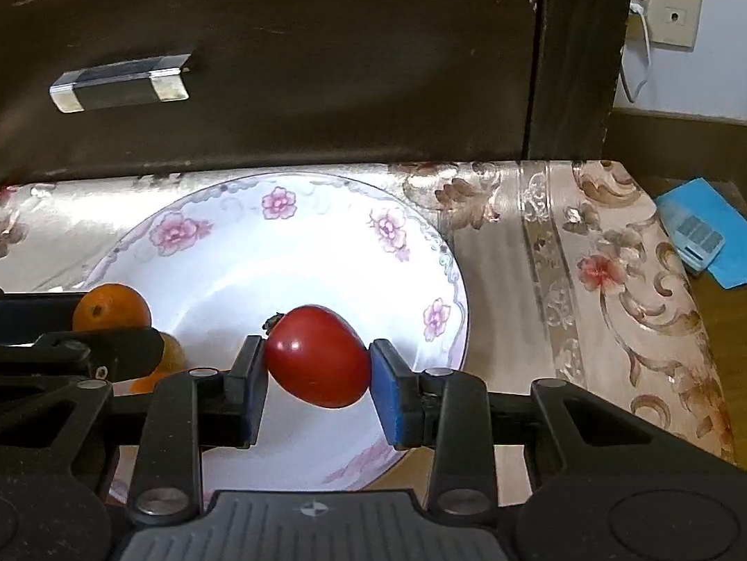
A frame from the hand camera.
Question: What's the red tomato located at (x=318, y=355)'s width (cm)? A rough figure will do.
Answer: roughly 3 cm

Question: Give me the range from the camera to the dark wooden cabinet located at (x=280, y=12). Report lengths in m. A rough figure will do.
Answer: roughly 0.24 m

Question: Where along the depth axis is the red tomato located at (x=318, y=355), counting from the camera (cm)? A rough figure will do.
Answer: roughly 14 cm

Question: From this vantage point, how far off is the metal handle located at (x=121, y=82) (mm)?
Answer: roughly 263 mm

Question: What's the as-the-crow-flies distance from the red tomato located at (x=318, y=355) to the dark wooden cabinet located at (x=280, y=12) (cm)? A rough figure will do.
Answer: roughly 18 cm

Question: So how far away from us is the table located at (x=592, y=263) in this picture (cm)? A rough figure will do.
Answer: roughly 24 cm

